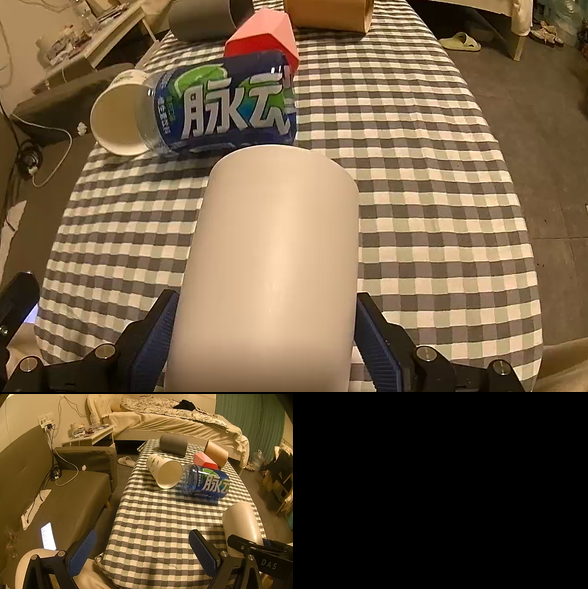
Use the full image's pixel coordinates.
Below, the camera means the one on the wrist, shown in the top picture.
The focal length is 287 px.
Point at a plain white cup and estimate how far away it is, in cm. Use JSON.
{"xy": [267, 279], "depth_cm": 8.6}
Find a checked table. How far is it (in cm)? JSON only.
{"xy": [429, 196], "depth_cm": 16.1}
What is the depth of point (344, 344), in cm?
9.0
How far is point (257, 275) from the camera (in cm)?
8.7
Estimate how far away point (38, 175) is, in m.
0.674
